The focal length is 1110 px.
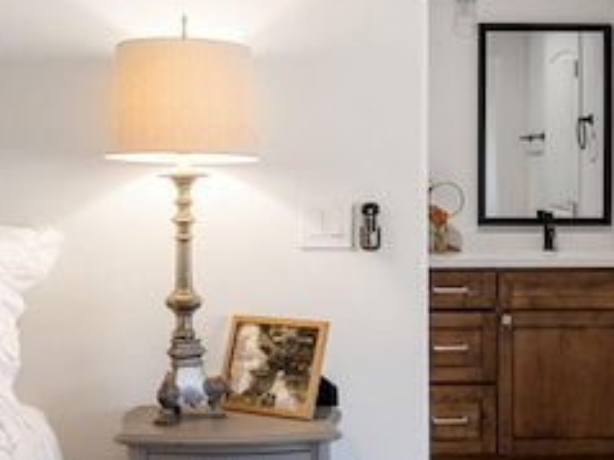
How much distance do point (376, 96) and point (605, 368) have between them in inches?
90.8

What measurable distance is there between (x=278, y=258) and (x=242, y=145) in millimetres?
368

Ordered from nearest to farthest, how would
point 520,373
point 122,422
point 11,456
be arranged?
point 11,456 → point 122,422 → point 520,373

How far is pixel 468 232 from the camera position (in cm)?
500

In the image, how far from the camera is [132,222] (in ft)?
8.75

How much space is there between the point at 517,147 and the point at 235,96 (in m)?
2.83

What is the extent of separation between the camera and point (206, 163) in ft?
8.76

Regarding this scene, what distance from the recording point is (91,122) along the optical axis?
105 inches

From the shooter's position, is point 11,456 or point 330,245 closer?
point 11,456

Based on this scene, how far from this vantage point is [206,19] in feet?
8.75

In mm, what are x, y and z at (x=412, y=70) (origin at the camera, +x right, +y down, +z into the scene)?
(253, -383, 2661)

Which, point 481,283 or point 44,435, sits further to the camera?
point 481,283

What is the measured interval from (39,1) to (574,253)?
2.77 m

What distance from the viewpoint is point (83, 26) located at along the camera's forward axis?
8.72ft

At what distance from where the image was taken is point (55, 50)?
105 inches

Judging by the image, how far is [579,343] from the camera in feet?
14.8

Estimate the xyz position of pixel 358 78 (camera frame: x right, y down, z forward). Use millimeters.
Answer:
(124, -365, 2668)

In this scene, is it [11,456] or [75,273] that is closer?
[11,456]

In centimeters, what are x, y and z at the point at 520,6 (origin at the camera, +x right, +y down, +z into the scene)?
(96, -101, 497)

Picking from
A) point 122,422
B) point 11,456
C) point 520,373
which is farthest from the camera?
point 520,373

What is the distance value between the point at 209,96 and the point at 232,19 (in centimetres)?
38

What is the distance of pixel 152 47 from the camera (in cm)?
237

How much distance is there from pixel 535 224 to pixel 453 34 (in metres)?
0.93
